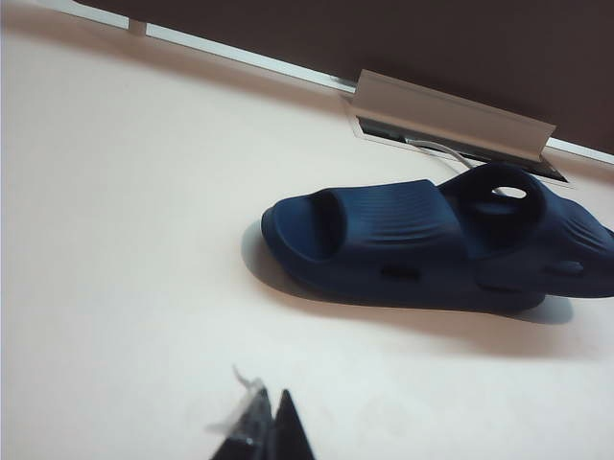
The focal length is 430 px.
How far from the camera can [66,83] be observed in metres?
0.454

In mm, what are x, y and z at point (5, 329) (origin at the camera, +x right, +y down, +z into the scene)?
(-170, 54, 239)

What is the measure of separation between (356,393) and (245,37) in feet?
1.743

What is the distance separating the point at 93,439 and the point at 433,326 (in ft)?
0.811

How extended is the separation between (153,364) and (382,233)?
177mm

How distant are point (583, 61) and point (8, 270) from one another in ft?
2.701

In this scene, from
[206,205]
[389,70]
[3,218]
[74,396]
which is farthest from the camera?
[389,70]

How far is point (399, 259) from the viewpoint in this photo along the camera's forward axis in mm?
326

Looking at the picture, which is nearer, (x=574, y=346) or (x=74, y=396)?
(x=74, y=396)

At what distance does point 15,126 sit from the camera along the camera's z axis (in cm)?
37.4

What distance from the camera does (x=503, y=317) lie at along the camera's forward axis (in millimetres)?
389

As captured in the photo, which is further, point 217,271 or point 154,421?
point 217,271

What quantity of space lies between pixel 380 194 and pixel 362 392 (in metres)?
0.158

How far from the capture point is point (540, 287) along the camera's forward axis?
36.3 centimetres

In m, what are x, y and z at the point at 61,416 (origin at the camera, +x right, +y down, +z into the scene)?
(-0.124, 0.091, 0.214)

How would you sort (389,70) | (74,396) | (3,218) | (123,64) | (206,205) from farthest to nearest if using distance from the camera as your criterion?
1. (389,70)
2. (123,64)
3. (206,205)
4. (3,218)
5. (74,396)

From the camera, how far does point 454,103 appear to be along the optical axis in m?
0.696

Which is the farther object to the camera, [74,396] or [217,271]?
[217,271]

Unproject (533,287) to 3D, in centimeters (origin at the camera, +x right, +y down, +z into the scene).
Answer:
(18.1, 4.6, 36.3)

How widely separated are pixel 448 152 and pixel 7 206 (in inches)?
21.44

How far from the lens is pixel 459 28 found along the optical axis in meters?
0.651

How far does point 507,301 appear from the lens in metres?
0.381

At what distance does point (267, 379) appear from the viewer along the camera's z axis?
10.51 inches
